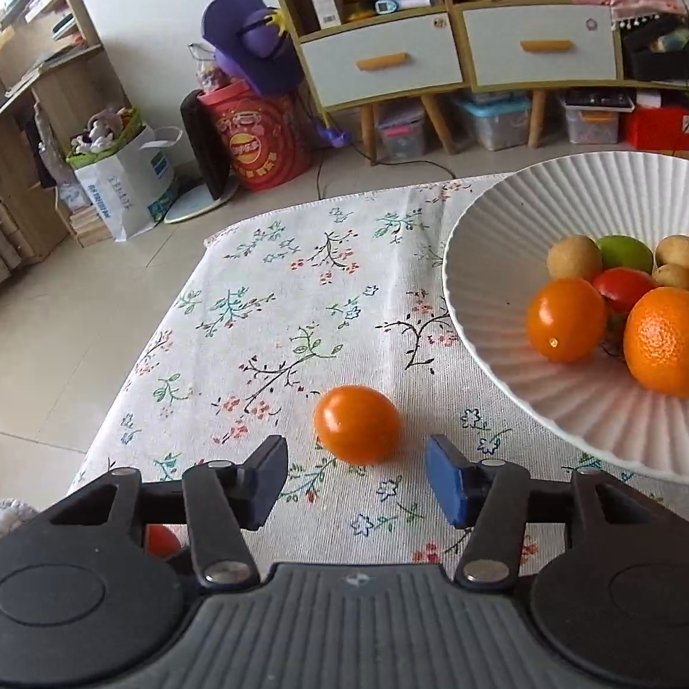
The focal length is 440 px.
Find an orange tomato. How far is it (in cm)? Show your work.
Pixel: (358, 424)
Endpoints: (313, 425), (401, 425)
Span in pixels = 401 − 313 = 88 px
True span ≈ 3.1 cm
Distance from the camera = focal length × true span / span in pixels = 440 × 3.1 / 88 = 15.5 cm
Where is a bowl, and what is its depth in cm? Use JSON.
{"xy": [485, 310], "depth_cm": 17.1}
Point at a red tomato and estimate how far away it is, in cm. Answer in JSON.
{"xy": [622, 286], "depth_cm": 15.5}
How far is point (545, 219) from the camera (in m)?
0.215
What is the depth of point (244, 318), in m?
0.277
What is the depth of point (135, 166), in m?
1.205
